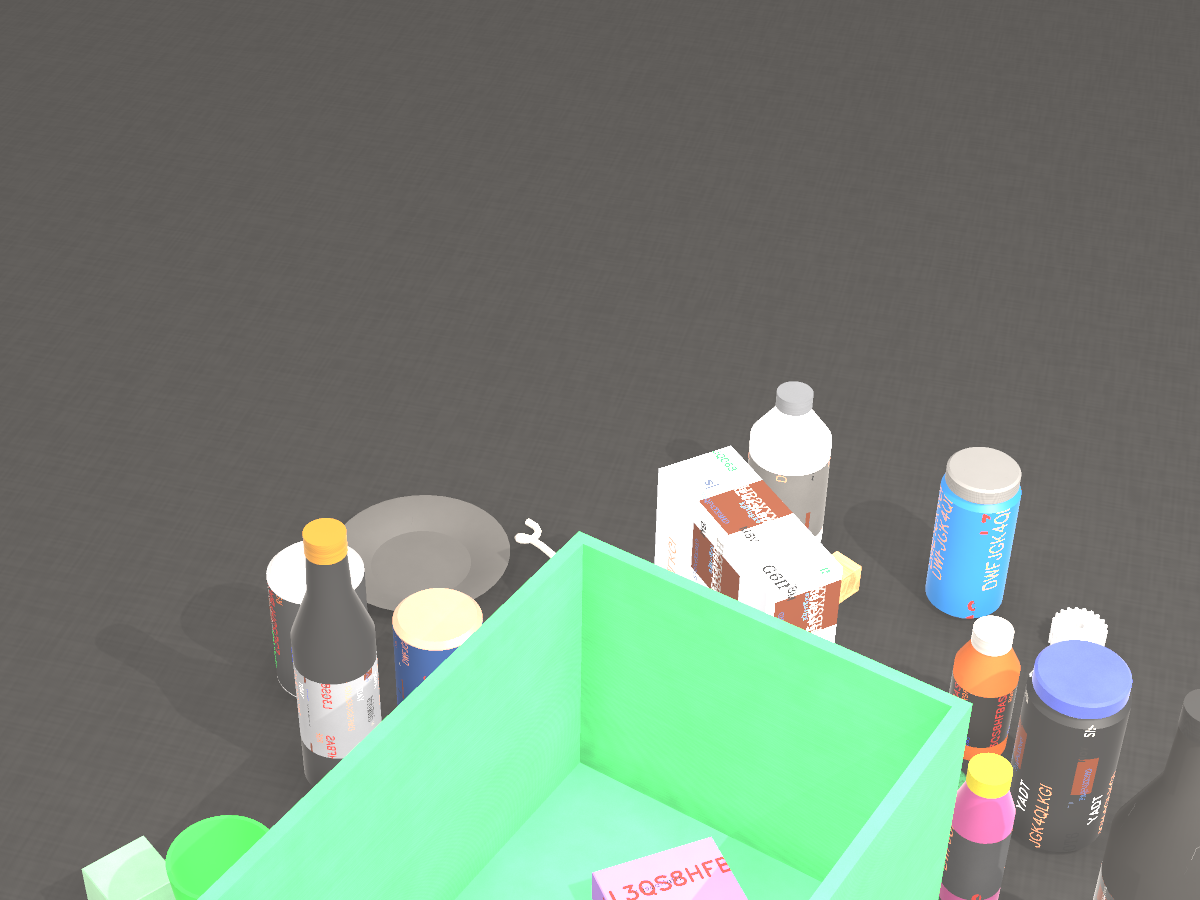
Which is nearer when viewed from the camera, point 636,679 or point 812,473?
point 636,679

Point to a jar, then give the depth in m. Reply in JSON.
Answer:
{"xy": [973, 532], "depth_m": 1.659}

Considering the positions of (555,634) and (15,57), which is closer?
(555,634)

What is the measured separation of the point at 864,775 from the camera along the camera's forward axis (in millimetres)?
1414

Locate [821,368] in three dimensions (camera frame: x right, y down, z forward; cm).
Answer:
(21.0, -7.7, 199.5)

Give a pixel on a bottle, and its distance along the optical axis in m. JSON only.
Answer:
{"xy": [794, 454], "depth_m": 1.714}

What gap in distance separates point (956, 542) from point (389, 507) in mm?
481

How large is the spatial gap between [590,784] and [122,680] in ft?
1.256

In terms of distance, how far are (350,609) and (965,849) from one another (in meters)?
0.456

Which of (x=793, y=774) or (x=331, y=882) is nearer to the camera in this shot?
(x=331, y=882)

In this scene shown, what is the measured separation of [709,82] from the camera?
243.6 centimetres

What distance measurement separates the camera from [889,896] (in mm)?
1329

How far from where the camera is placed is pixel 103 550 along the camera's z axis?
1773 mm

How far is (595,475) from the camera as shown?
1862 millimetres

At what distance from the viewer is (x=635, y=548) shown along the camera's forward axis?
178.5 centimetres

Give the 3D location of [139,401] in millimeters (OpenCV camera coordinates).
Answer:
(-424, -45, 1937)

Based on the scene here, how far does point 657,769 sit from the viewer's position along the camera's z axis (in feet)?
5.043

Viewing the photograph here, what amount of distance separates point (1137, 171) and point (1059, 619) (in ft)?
2.539

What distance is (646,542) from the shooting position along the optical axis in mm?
1792
